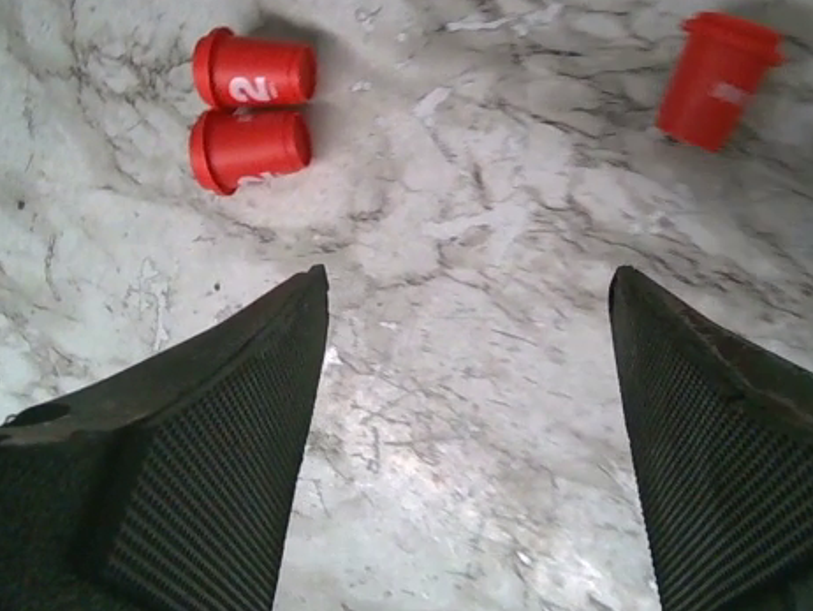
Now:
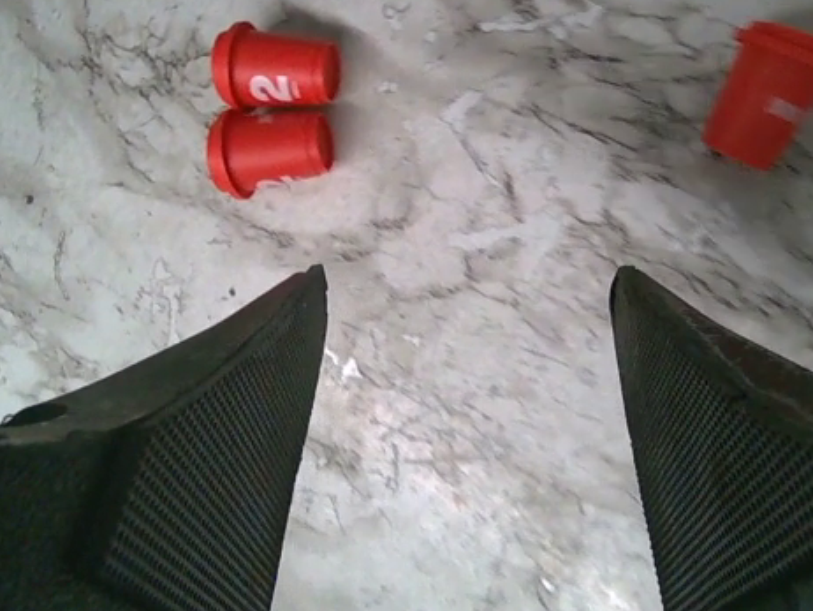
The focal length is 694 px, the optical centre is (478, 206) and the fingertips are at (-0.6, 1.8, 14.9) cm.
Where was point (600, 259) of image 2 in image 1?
[566, 243]
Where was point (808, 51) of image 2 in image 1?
[751, 39]
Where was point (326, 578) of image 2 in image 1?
[311, 560]
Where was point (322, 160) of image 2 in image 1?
[300, 156]
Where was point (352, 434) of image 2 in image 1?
[334, 419]
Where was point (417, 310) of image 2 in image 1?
[394, 298]
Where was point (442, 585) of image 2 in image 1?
[423, 562]
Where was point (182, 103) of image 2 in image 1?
[166, 107]
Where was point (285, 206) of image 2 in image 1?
[267, 203]
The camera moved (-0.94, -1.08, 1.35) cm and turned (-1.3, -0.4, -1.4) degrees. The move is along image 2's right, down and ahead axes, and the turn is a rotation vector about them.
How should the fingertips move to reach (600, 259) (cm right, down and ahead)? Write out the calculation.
Same point in image 1: (566, 243)
Lens distortion: small
Without the rotation = (566, 243) rotated by (1.3, 0.4, 1.4) degrees = (570, 229)
Disparity in x = 570 - 600 = -30 px
Pixels from centre = 570 - 478 = 92 px
Depth = (focal length · move right - pixels from centre · move ahead) / disparity = (694 · (-0.94) - 92 · 1.35) / (-30) = (-652.36 - 124.2) / (-30) = -776.56 / (-30) = 25.9 cm
Right of the camera = (x - centre x) · depth / focal length = (600 - 478) · 25.9 / 694 = 4.6 cm
Down from the camera = (y - centre y) · depth / focal length = (259 - 206) · 25.9 / 694 = 2.0 cm
Offset = (right, down, depth) - fingertips = (4.6, 2.0, 25.9) - (-0.6, 1.8, 14.9) = (5.2, 0.2, 11.0) cm
Between the fingers? no
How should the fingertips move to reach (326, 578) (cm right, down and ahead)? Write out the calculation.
Same point in image 1: (311, 560)
Lens distortion: small
Without the rotation = (311, 560) rotated by (1.3, 0.4, 1.4) degrees = (310, 536)
Disparity in y = 536 - 578 = -42 px
Pixels from centre = 536 - 206 = 330 px
Depth = (focal length · move down - pixels from centre · move ahead) / disparity = (694 · (-1.08) - 330 · 1.35) / (-42) = (-749.52 - 445.5) / (-42) = -1195.02 / (-42) = 28.5 cm
Right of the camera ≈ -6.4 cm
Down from the camera ≈ 15.4 cm
Offset = (right, down, depth) - fingertips = (-6.4, 15.4, 28.5) - (-0.6, 1.8, 14.9) = (-5.8, 13.6, 13.6) cm
Between the fingers? no
